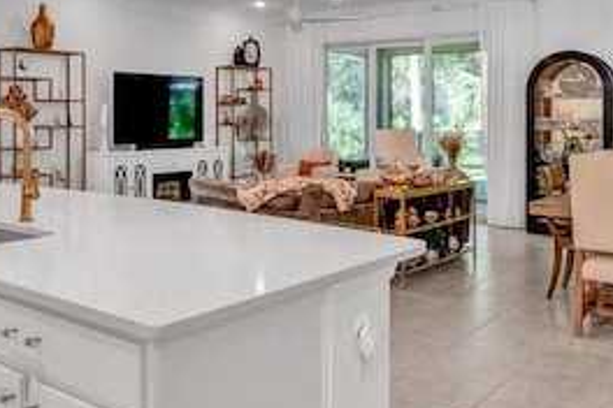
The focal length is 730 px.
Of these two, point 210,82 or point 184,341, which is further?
point 210,82

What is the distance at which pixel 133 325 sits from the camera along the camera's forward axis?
1461 millimetres

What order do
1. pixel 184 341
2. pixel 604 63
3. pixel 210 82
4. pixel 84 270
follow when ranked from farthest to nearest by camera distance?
pixel 210 82 > pixel 604 63 > pixel 84 270 > pixel 184 341

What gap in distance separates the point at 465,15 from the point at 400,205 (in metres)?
3.99

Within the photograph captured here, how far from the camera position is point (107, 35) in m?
7.84

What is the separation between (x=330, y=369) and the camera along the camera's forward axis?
79.6 inches

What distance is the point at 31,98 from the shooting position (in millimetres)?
7124

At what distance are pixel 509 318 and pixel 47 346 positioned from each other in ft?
12.3

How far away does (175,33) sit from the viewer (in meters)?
8.69

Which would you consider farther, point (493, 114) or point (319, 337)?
point (493, 114)

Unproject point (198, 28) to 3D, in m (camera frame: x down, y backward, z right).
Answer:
(-2.25, -9.02, -1.39)

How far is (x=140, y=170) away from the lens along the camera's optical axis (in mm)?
7927

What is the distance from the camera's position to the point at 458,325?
4723 millimetres

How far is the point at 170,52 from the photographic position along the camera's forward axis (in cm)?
865

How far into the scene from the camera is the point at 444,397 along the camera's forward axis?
3.61 m

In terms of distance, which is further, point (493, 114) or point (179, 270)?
point (493, 114)

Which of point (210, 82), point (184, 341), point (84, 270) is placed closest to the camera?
point (184, 341)

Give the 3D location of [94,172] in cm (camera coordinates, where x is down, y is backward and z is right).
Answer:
(-34, -756, -227)

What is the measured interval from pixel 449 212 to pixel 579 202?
2184 mm

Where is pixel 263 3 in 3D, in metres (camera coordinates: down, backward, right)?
(-2.61, -9.21, -0.57)

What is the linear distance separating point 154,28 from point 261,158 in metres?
2.07

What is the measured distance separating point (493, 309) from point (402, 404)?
5.92ft

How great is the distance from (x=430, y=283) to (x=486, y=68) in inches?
145
